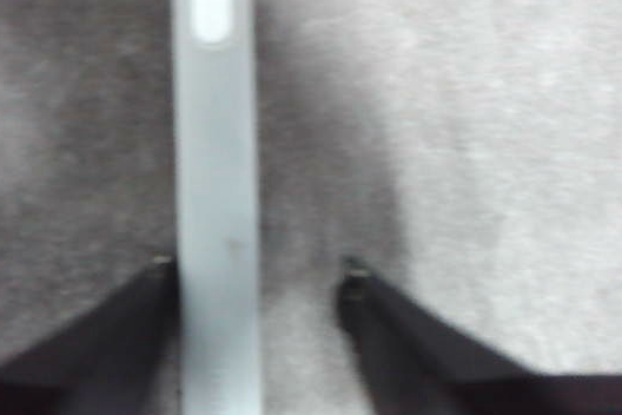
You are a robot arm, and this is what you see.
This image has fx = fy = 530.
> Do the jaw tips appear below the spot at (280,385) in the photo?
No.
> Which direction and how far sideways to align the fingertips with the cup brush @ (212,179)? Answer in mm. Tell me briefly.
Approximately 12 mm left.
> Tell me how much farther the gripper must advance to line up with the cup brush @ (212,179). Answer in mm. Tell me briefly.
About 11 mm, forward only.
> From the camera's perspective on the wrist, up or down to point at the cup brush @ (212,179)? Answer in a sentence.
The gripper should go up.
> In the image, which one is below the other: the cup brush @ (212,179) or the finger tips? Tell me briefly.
The finger tips appear below the cup brush @ (212,179) in the image.
